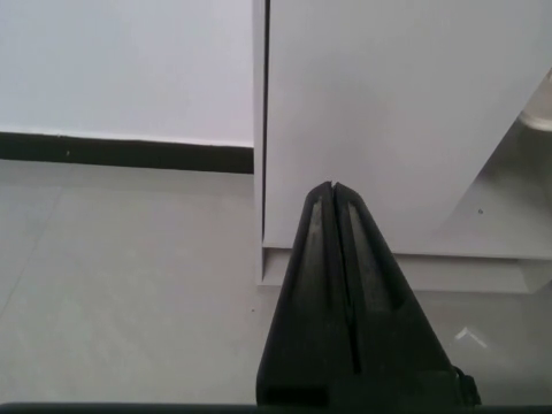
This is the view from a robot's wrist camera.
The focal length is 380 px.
Now find how far the spot at pixel (240, 62) is from the floor near (97, 276). -> About 426 millimetres apart.
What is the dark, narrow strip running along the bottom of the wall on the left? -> It appears to be a baseboard.
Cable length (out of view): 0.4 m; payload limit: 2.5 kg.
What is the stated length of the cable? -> 0.4 m
Who is nearer to the camera, the spot at pixel (85, 151) or the floor near (97, 276)? -> I'd say the floor near (97, 276).
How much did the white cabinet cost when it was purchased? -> The photo does not show the price of the cabinet, so I cannot tell.
Distance between the spot at pixel (85, 151) and the spot at pixel (475, 329) please -> They're about 793 millimetres apart.
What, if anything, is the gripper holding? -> Nothing.
